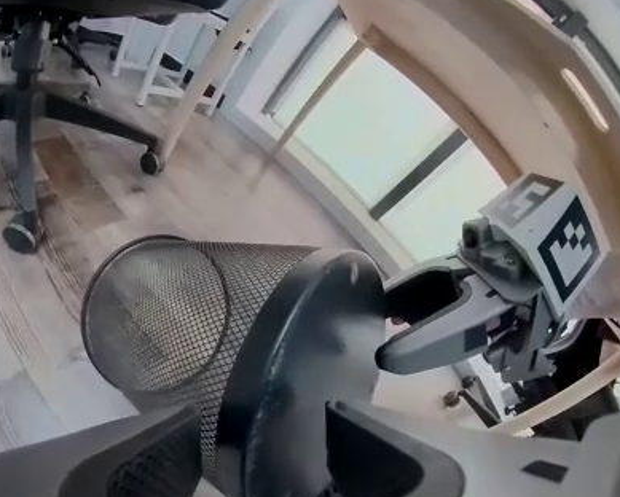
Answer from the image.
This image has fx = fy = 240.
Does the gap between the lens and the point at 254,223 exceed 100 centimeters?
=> no
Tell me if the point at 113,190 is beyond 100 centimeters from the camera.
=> no
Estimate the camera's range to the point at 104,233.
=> about 37.0 centimeters
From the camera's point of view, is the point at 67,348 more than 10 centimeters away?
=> yes
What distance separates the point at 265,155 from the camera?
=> about 120.3 centimeters
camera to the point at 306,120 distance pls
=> about 143.2 centimeters
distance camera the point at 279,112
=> about 149.3 centimeters
